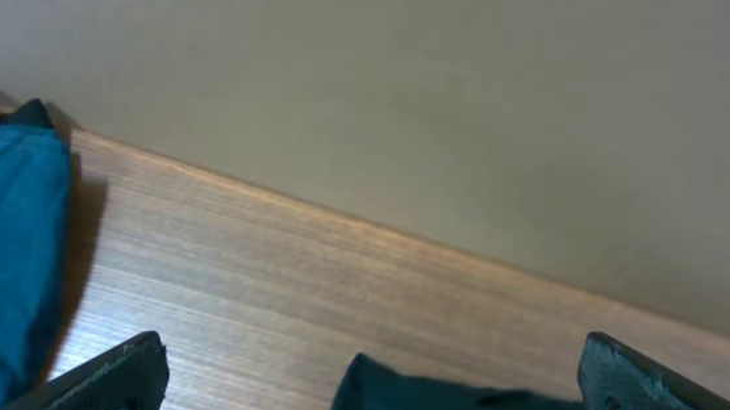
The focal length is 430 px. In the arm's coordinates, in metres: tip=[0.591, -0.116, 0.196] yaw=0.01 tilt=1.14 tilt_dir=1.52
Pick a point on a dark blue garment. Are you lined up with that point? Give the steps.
Dark blue garment: pixel (12, 157)
Where the gripper would land if it went straight down: below the image
Gap right in the image ≈ -0.241 m
Gap up in the image ≈ 0.179 m
Image right, in the arm's axes = (cos(yaw), sin(yaw)) = (cos(0.01), sin(0.01)) = (1.000, 0.010)
Image up, in the arm's axes = (-sin(yaw), cos(yaw)) = (-0.010, 1.000)
Move = gap right × image right + gap up × image up = -0.241 × (1.000, 0.010) + 0.179 × (-0.010, 1.000) = (-0.243, 0.177) m
Target = tip + move = (0.591, -0.116) + (-0.243, 0.177) = (0.348, 0.061) m
Length of the move = √((-0.243)² + 0.177²) = 0.301 m
Lined up (within 0.02 m)? 0.301 ≥ 0.02, so no
